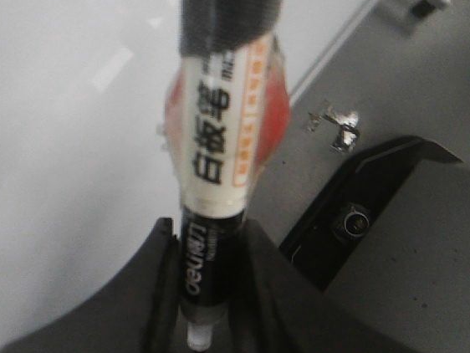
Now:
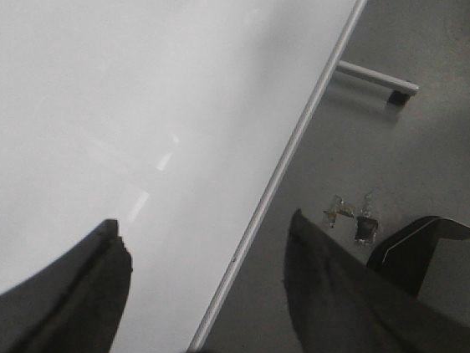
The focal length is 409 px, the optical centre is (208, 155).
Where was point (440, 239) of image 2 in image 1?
[422, 160]
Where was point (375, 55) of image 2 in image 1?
out of view
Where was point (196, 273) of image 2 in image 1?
hidden
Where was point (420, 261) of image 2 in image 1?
[394, 179]
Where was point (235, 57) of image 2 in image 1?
out of view
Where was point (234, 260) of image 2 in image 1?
hidden
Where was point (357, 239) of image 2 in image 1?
[334, 146]
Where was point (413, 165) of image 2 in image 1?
[413, 83]
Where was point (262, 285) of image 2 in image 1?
hidden
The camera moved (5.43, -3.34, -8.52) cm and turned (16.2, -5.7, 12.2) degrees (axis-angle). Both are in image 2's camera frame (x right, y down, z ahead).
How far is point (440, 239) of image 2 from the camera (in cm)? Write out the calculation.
Same point in image 1: (422, 160)
Lens distortion: small
Without the rotation = (422, 160) rotated by (-16.2, 5.7, -12.2) degrees = (493, 227)
Disparity in x = 493 - 440 = 53 px
Pixels from centre = 493 - 208 = 285 px
Depth = (focal length × move right - pixels from centre × move ahead) / disparity = (409 × 5.43 - 285 × (-8.52)) / 53 = (2220.87 - (-2428.2)) / 53 = 4649.07 / 53 = 87.7 cm
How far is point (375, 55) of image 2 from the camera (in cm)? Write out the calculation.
Same point in image 1: out of view, so can't triangulate
Estimated depth ≈ 122.5 cm
